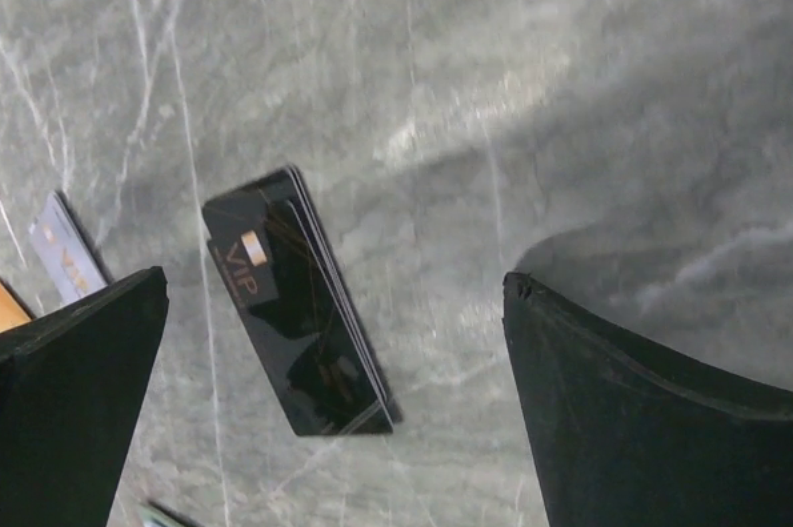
If the robot finishes with the black card at (x=312, y=350) and moves on to the silvery-white card at (x=53, y=234), is its sideways motion in the image to the right or left? left
Seen by the camera, which item is not farther right, the silvery-white card at (x=53, y=234) or the black card at (x=312, y=350)? the silvery-white card
Which has less clearance from the photo's bottom edge, the silvery-white card at (x=53, y=234) or the black card at (x=312, y=350)? the black card
